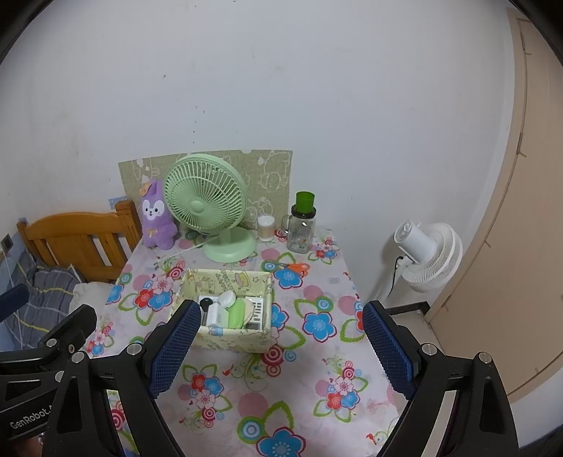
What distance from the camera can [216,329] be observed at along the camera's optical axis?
0.356m

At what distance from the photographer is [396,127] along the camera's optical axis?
0.632 meters

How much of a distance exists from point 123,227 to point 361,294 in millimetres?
1168

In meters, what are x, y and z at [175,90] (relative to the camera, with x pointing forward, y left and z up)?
(0.508, 0.309, 0.411)

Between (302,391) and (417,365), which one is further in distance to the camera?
(302,391)

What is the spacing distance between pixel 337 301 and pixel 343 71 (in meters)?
0.664

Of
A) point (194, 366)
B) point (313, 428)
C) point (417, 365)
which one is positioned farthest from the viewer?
point (194, 366)

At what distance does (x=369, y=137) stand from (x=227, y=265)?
0.608 metres

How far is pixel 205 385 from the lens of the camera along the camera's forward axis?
33.9 centimetres

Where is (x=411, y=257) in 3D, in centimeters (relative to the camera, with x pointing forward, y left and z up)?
(73.5, -49.4, -10.4)

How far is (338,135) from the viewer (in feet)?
2.113

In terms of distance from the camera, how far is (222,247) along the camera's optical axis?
2.205ft

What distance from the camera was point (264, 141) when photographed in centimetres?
63.8

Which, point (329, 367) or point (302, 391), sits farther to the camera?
point (329, 367)

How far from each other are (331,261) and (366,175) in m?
0.330

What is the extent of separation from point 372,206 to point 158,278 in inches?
30.84

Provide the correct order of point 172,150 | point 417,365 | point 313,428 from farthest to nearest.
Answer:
point 172,150, point 313,428, point 417,365

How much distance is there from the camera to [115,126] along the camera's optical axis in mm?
523

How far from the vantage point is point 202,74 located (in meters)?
0.494

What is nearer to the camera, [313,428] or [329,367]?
[313,428]

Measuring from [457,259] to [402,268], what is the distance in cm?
23.6

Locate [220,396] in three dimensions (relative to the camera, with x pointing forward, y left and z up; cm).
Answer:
(32.4, 11.8, -32.0)

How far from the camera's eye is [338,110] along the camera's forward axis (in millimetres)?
599
